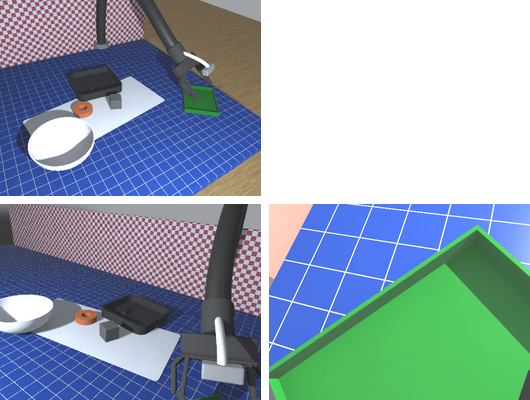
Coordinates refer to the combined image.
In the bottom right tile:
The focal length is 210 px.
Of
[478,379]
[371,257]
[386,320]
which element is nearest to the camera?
[478,379]

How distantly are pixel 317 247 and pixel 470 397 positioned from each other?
0.16 m

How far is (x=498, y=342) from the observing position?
0.413 ft

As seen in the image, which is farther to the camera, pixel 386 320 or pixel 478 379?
pixel 386 320

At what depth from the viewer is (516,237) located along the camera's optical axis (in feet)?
0.50

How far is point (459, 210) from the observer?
168 millimetres

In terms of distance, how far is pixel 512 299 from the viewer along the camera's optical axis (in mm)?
134

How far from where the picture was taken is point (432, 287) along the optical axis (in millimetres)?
145

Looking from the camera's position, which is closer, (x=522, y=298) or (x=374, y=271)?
(x=522, y=298)

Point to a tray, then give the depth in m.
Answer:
(424, 334), 0.134 m

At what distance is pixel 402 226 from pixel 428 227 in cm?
2.0

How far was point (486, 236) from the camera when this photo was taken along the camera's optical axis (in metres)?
0.14

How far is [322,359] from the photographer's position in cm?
13.9

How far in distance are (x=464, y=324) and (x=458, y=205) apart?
0.10m

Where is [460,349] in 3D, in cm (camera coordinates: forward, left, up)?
(12.8, -3.6, -2.8)

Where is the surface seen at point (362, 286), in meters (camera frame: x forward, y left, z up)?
(0.157, 0.027, 0.011)

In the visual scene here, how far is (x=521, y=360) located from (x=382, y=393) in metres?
0.08

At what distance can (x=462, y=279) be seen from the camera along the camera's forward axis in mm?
143
